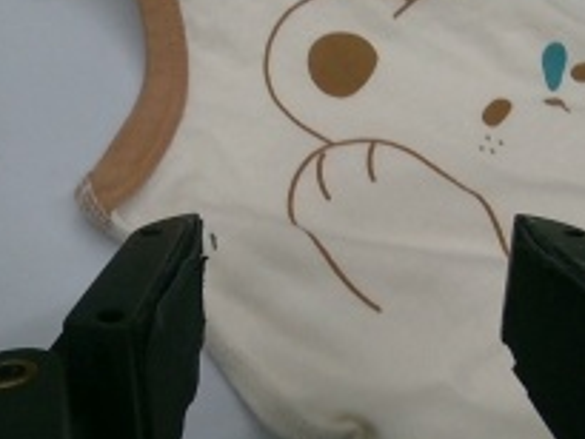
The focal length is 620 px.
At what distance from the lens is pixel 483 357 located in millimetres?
151

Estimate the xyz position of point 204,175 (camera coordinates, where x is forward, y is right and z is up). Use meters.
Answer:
(0.172, -0.024, 0.012)

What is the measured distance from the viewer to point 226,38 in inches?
7.86

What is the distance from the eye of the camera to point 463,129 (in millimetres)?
191

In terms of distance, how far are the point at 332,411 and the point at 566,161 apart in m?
0.109

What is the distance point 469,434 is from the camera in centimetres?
14.0

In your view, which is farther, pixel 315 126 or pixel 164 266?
pixel 315 126

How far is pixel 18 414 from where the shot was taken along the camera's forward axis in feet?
0.210

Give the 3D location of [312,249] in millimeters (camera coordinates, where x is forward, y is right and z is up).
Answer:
(163, 5, -8)

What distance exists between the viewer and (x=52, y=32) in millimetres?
196

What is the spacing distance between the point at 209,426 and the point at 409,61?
13.2 cm

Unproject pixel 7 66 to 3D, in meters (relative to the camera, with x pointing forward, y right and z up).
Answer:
(0.186, -0.083, 0.045)

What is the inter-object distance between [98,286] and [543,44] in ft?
0.619

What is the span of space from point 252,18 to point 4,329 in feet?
0.396

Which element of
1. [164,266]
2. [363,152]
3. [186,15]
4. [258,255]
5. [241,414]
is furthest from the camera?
[186,15]

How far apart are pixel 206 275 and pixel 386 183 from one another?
2.28 inches

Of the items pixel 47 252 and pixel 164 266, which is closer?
pixel 164 266

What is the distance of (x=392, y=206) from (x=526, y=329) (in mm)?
80

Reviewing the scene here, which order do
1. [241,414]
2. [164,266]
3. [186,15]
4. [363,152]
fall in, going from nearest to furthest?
[164,266] < [241,414] < [363,152] < [186,15]

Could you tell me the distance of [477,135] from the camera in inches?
7.48

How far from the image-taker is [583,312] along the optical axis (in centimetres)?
8.2

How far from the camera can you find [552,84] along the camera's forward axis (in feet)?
0.675

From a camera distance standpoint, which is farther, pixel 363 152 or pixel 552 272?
pixel 363 152
